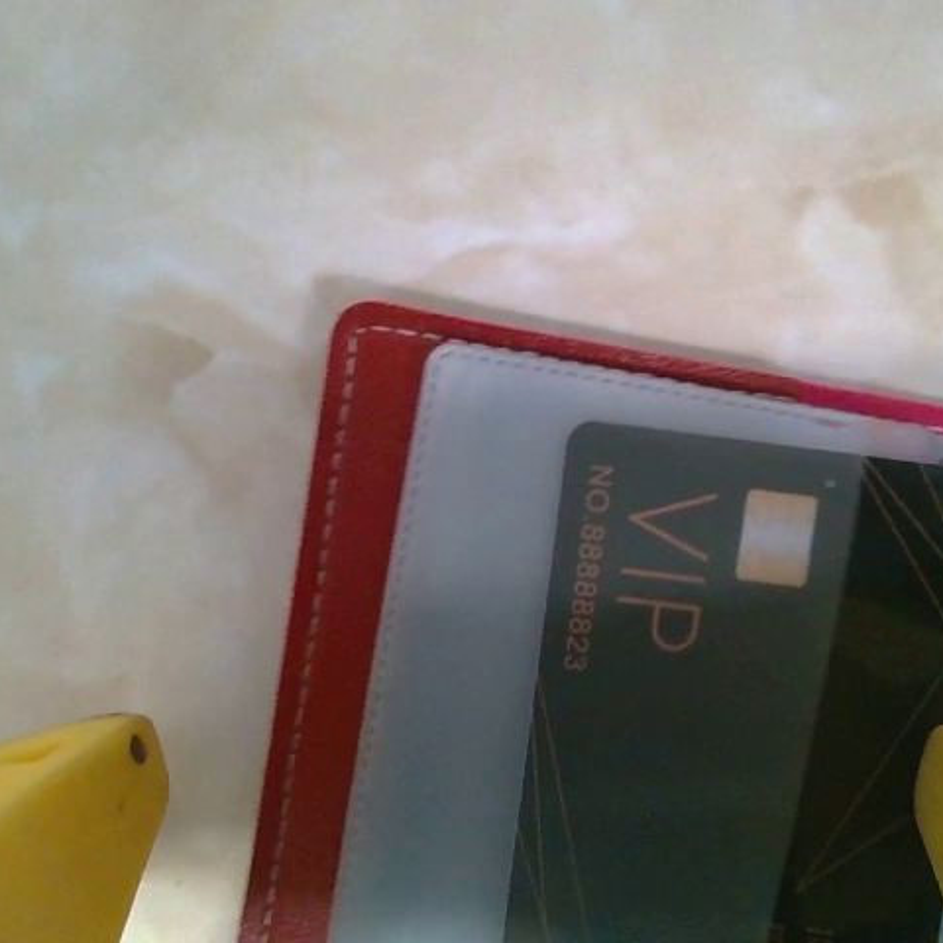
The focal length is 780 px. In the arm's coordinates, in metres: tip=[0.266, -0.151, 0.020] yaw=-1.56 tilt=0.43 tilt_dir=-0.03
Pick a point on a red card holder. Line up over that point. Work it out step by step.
Red card holder: pixel (321, 647)
Where the gripper would land: (539, 758)
Error right in the image ≈ -0.028 m
Error up in the image ≈ 0.012 m
Image right, in the arm's axes = (cos(yaw), sin(yaw)) = (cos(-1.56), sin(-1.56)) = (0.011, -1.000)
Image up, in the arm's axes = (-sin(yaw), cos(yaw)) = (1.000, 0.011)
Move = error right × image right + error up × image up = -0.028 × (0.011, -1.000) + 0.012 × (1.000, 0.011) = (0.012, 0.028) m
Target = tip + move = (0.266, -0.151) + (0.012, 0.028) = (0.278, -0.123) m
Distance to move = √(0.012² + 0.028²) = 0.030 m
Lined up to begin with (within 0.02 m)? 0.030 ≥ 0.02, so no
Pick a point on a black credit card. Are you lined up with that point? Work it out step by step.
Black credit card: pixel (704, 688)
Where the gripper would land: (539, 758)
Error right in the image ≈ 0.020 m
Error up in the image ≈ 0.009 m
Image right, in the arm's axes = (cos(yaw), sin(yaw)) = (cos(-1.56), sin(-1.56)) = (0.011, -1.000)
Image up, in the arm's axes = (-sin(yaw), cos(yaw)) = (1.000, 0.011)
Move = error right × image right + error up × image up = 0.020 × (0.011, -1.000) + 0.009 × (1.000, 0.011) = (0.009, -0.020) m
Target = tip + move = (0.266, -0.151) + (0.009, -0.020) = (0.275, -0.171) m
Distance to move = √(0.009² + (-0.020)²) = 0.022 m
Lined up (within 0.02 m)? 0.022 ≥ 0.02, so no
